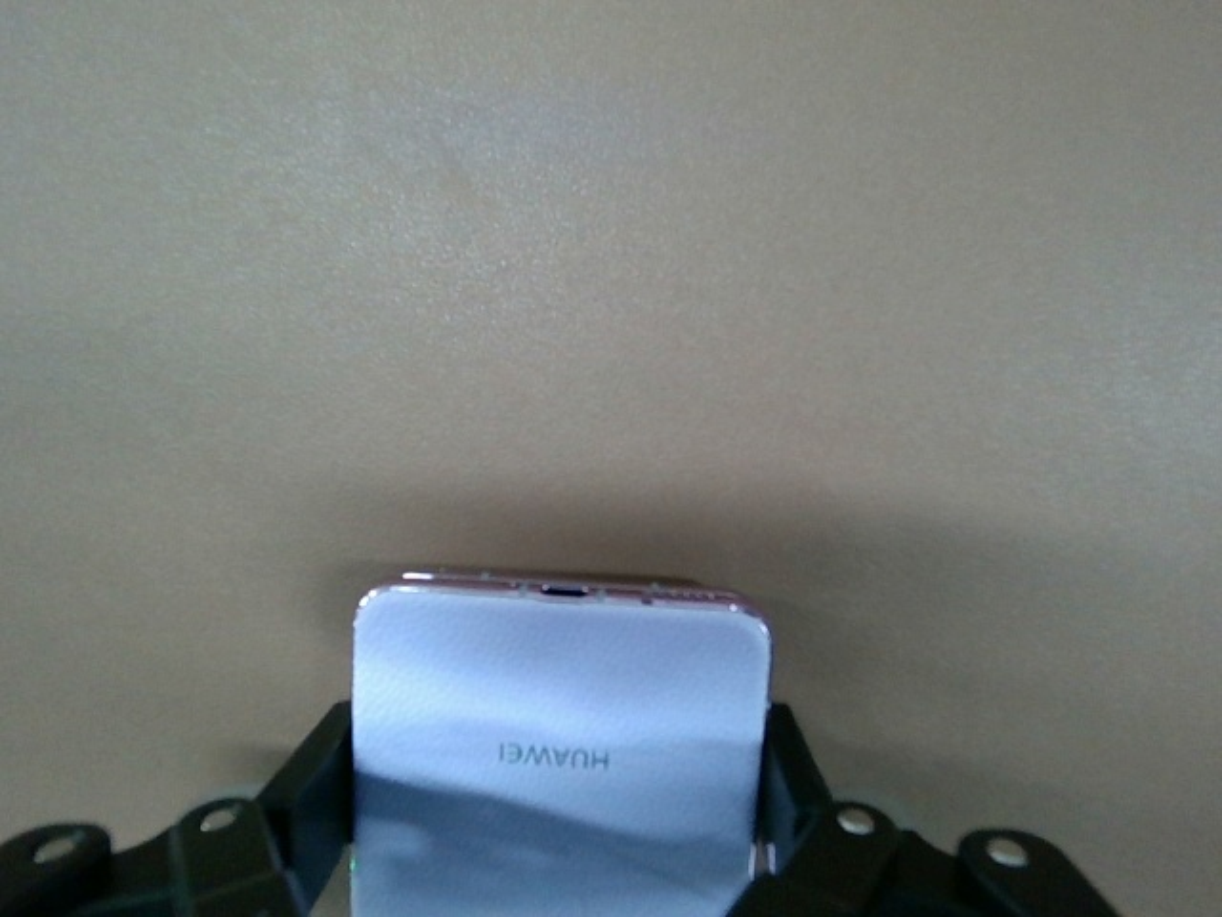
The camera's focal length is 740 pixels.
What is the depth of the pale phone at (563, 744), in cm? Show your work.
Actual span ≈ 7.2 cm
Opposite edges: (353, 742), (760, 746)
Span in pixels = sqrt((760 - 353)^2 + (746 - 742)^2) = 407 px
Depth = focal length * actual span / span in pixels = 740 * 7.2 / 407 = 13.1 cm
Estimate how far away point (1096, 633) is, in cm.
15.0
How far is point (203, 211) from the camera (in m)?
0.139
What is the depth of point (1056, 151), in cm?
14.1
